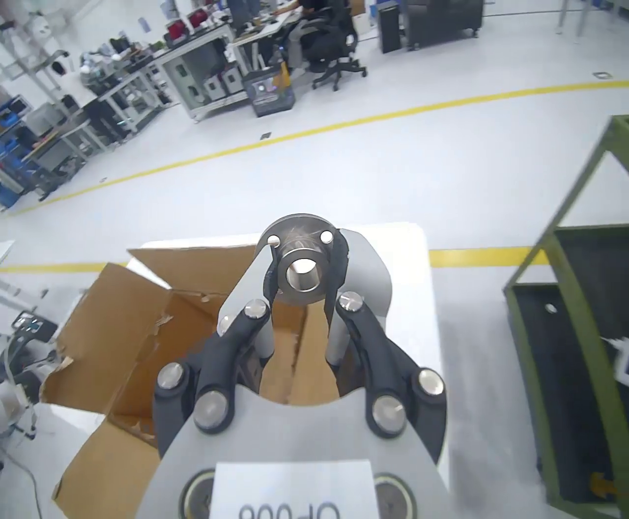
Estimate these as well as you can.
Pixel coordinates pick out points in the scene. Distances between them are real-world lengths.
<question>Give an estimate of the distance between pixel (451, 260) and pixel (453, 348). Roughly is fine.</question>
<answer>About 16 inches.</answer>
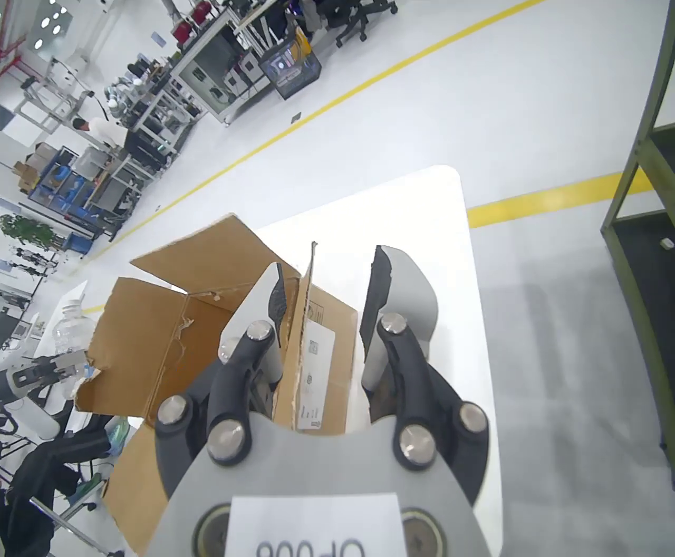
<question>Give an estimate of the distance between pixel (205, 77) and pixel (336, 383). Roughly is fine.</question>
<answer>About 158 inches.</answer>
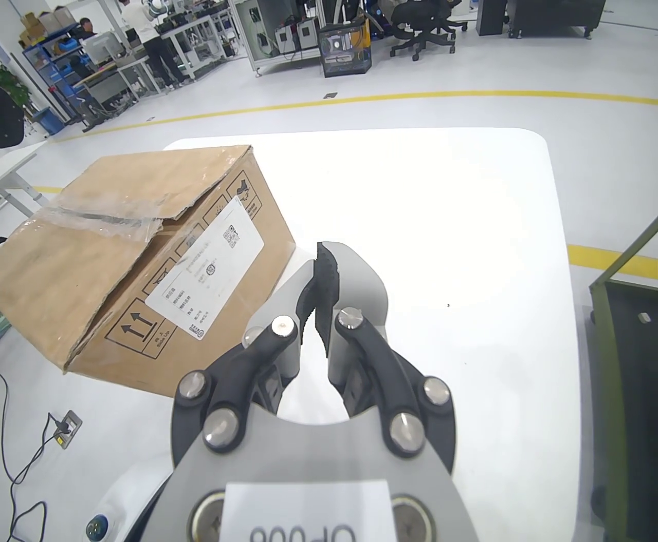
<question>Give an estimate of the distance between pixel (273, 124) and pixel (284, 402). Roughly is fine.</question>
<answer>About 94 inches.</answer>
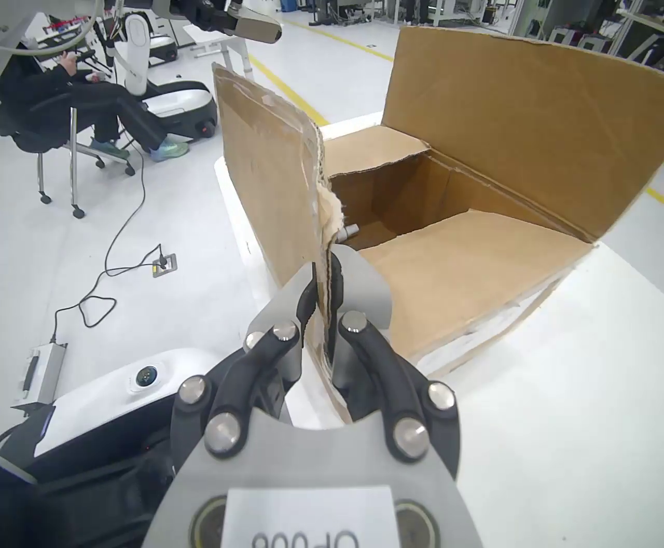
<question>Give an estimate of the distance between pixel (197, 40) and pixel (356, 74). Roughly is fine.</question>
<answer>About 69 inches.</answer>
